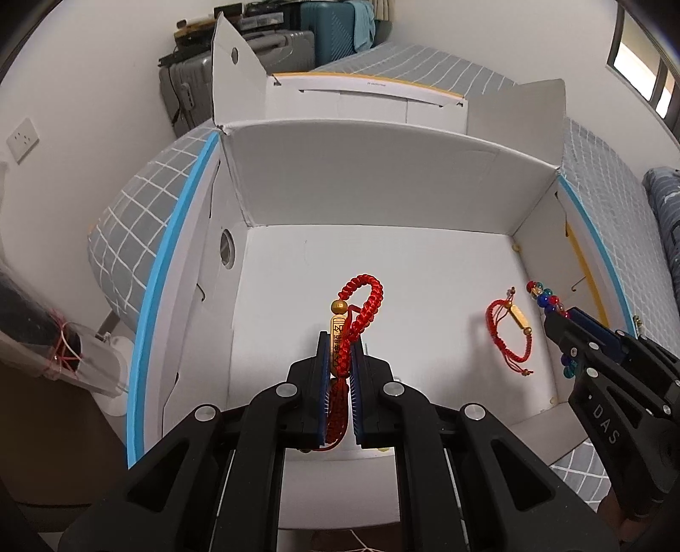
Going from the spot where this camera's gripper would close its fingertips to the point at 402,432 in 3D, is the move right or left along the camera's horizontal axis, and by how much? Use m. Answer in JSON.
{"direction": "right", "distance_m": 0.018}

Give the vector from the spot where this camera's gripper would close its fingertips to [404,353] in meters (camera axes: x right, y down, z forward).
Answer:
(0.057, 0.028, 0.081)

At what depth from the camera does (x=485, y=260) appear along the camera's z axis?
0.266 meters

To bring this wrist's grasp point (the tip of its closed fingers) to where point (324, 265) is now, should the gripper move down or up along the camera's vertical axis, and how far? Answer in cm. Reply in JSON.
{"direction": "up", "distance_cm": 4.8}

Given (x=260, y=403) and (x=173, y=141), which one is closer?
(x=260, y=403)

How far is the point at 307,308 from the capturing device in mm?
227

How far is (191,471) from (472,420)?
0.249 ft

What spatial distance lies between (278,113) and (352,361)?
394 mm

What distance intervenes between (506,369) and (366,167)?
0.756ft

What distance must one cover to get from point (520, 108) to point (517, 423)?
375 mm

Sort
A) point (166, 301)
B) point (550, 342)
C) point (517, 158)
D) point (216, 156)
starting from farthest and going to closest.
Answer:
point (550, 342) > point (517, 158) > point (216, 156) > point (166, 301)

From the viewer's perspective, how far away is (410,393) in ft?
0.245

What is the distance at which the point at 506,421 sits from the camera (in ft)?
0.590

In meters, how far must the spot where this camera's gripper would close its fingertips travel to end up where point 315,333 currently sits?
0.088

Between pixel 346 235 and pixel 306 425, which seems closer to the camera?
pixel 306 425

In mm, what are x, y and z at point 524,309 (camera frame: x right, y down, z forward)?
(209, 34, 237)

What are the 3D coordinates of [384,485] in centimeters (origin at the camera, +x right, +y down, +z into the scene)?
(3.7, 16.5, 15.8)

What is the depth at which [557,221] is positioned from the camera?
20.2cm

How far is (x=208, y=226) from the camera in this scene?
16.0 cm

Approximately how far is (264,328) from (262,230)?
105 millimetres

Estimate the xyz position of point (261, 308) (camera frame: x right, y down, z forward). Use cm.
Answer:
(-6.7, 2.6, 22.3)

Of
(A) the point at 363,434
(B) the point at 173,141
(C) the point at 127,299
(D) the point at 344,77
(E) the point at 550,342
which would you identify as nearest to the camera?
(A) the point at 363,434

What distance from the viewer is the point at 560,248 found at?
0.660 ft

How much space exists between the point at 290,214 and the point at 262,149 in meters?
0.080

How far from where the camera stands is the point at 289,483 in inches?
6.16

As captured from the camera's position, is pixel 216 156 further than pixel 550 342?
No

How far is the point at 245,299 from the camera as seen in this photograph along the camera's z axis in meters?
0.226
